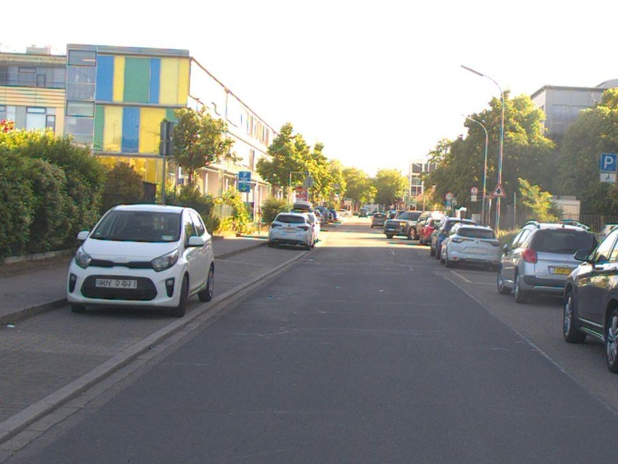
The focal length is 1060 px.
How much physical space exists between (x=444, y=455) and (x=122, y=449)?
2.14m

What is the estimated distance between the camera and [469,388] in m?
9.68

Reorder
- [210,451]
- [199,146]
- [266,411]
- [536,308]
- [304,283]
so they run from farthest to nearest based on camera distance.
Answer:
1. [199,146]
2. [304,283]
3. [536,308]
4. [266,411]
5. [210,451]

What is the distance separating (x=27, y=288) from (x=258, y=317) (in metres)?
3.98

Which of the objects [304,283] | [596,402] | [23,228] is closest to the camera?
[596,402]

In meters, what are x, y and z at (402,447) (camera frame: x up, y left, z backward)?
(-1.42, -0.64, -7.28)

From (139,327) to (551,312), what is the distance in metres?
7.76

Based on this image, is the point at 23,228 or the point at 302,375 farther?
the point at 23,228

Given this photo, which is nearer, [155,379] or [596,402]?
[596,402]

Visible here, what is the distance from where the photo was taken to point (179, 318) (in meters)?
15.2

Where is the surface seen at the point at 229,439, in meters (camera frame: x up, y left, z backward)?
(-1.38, 0.55, -7.48)

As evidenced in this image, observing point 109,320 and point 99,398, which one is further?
point 109,320

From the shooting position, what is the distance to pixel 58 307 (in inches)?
605

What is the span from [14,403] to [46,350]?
9.87 ft

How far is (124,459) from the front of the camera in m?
6.88

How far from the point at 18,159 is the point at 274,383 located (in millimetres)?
11973

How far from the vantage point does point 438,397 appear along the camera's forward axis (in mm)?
9237

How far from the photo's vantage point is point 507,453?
23.2ft

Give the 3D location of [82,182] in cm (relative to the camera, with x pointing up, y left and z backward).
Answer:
(106, 506, -2421)

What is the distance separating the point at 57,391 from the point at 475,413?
3499mm

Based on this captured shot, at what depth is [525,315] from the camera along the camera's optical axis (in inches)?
686

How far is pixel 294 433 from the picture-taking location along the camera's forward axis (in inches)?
302

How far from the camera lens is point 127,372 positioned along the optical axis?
10552 mm
